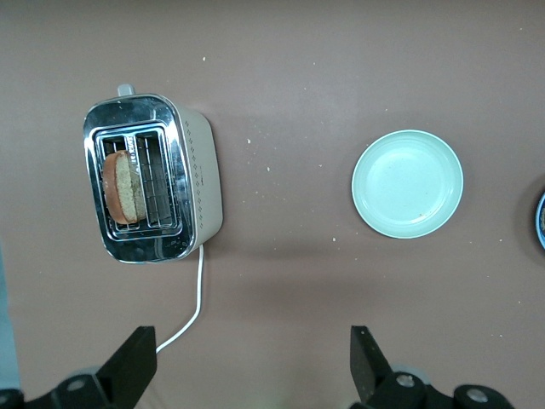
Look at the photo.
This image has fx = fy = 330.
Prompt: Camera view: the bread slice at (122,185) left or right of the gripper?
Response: left

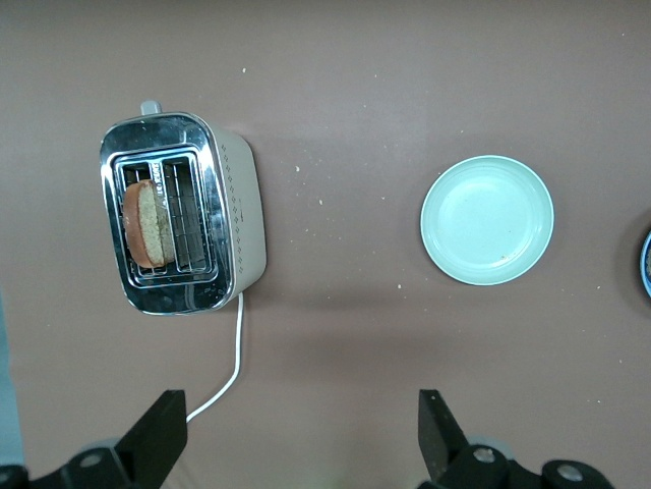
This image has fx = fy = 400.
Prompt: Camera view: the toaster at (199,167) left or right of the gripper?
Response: left

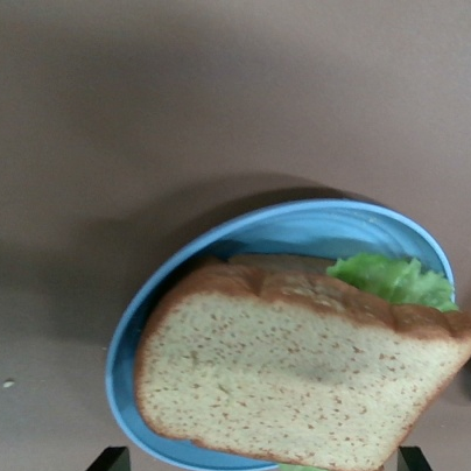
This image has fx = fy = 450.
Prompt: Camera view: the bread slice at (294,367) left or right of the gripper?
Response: right

